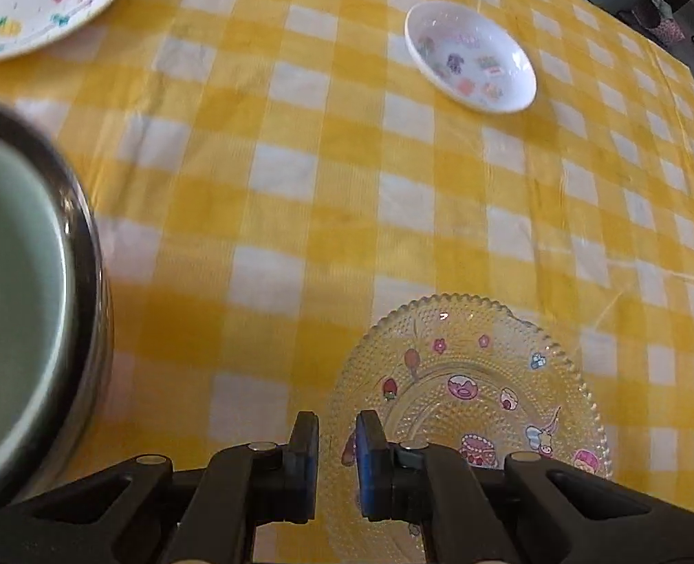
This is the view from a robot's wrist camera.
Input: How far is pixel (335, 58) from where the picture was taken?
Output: 27.9 centimeters, roughly.
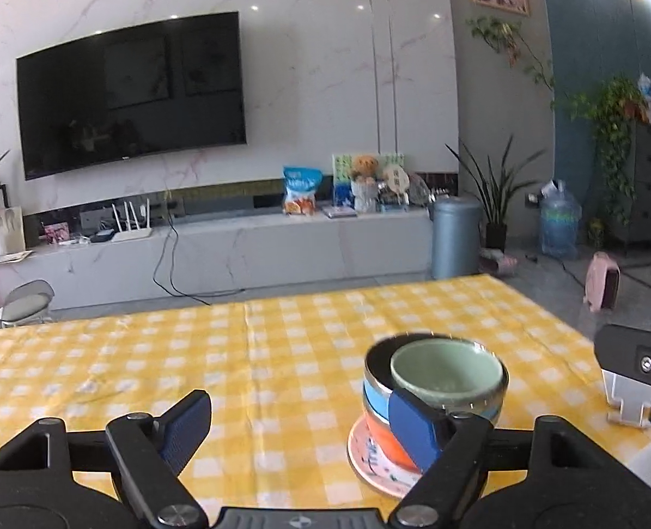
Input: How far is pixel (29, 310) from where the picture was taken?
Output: 133.5 centimeters, roughly.
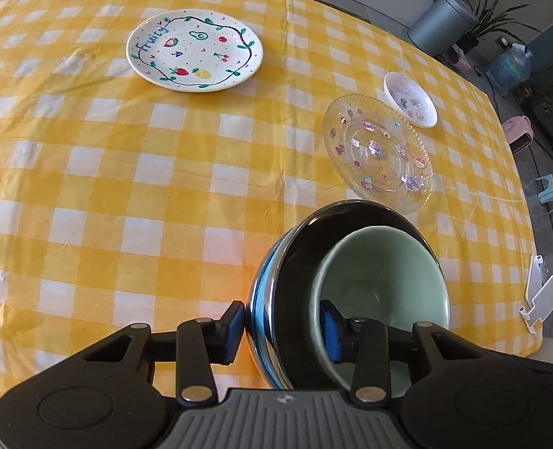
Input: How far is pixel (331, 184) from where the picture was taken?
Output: 27.9 centimeters, roughly.
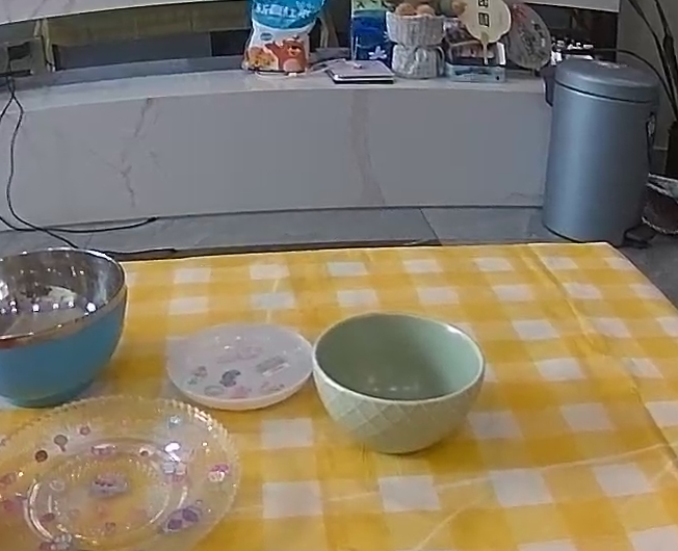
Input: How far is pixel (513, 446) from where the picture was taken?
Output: 45.5 centimeters, roughly.
